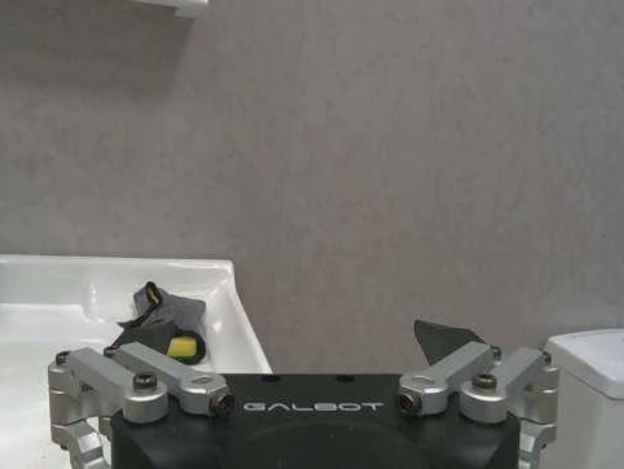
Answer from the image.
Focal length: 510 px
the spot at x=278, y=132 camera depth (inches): 31.3
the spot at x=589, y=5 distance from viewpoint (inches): 35.9
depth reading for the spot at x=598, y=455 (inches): 38.8
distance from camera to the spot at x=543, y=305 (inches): 42.4
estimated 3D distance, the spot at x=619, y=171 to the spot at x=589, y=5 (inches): 12.9
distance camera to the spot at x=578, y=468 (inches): 39.6
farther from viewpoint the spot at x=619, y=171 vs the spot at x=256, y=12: spot at x=619, y=171
